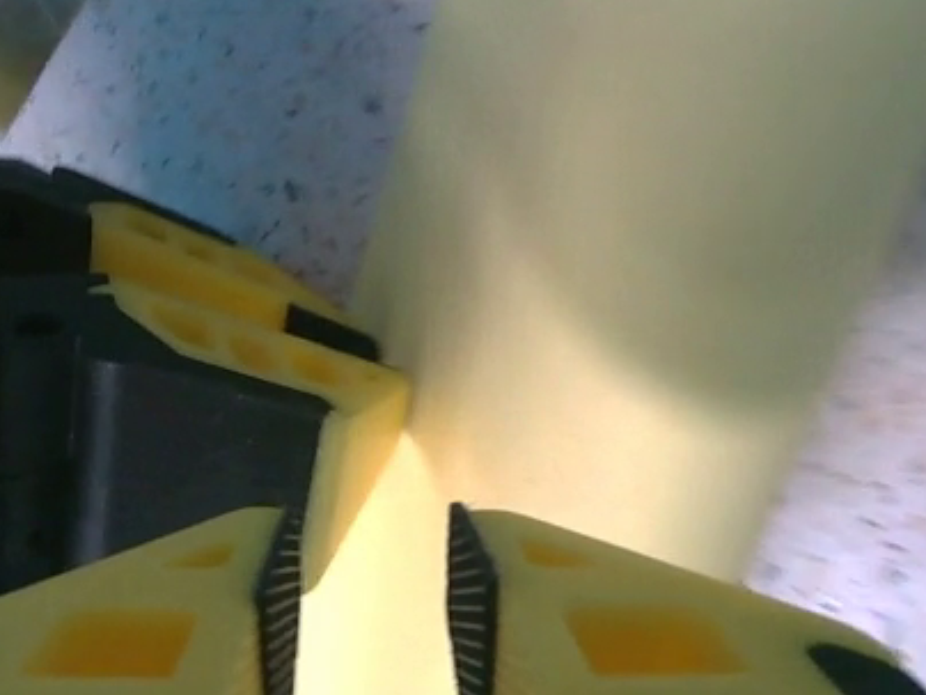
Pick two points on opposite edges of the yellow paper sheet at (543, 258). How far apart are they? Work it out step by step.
Real size ≈ 8.2 cm
Edges: (380, 213), (840, 341)
Size in pixels = √((840 - 380)² + (341 - 213)²) = 477 px
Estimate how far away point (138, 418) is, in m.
0.118
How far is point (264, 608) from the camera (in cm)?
7.0
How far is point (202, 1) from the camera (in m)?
0.197
